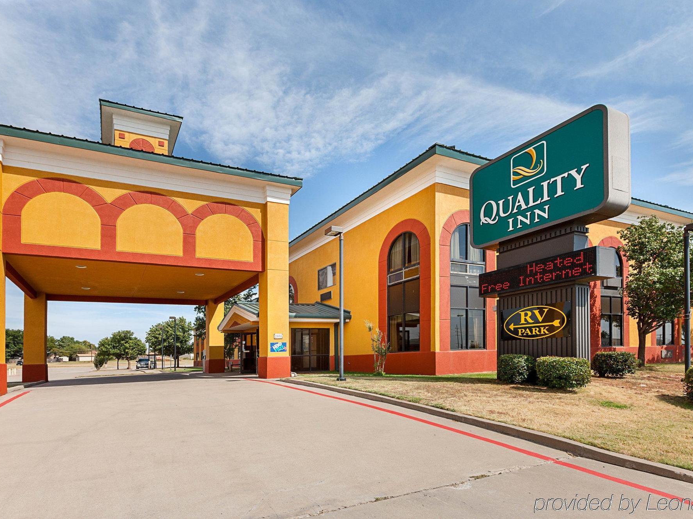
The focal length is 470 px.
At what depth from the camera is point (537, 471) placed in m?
6.00

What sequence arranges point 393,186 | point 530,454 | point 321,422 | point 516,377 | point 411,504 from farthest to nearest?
1. point 393,186
2. point 516,377
3. point 321,422
4. point 530,454
5. point 411,504

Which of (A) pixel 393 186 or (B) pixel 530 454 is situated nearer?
(B) pixel 530 454

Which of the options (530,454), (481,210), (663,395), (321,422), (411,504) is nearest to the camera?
(411,504)

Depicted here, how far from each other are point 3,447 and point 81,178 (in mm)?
12041

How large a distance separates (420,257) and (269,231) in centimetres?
698

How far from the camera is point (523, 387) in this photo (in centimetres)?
1262

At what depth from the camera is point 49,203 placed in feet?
54.7

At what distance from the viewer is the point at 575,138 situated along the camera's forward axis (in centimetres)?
1264

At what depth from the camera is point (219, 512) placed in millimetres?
4705

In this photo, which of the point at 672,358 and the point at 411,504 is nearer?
the point at 411,504

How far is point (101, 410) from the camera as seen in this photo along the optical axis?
11.4 m

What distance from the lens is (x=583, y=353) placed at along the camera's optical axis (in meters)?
12.6

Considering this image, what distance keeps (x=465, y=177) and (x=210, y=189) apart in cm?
1142

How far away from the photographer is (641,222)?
23316 millimetres

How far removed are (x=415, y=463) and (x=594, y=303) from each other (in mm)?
21046

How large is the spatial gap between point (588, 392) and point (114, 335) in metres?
62.7

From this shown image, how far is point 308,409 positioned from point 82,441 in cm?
453

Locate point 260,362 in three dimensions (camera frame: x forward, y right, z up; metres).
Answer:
(19.94, -3.64, -4.40)

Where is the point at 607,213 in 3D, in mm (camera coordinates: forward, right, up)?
(11832, 6644, 1179)

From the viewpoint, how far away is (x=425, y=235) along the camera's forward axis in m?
21.5

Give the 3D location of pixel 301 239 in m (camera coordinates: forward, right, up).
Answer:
(36.39, -3.45, 1.54)
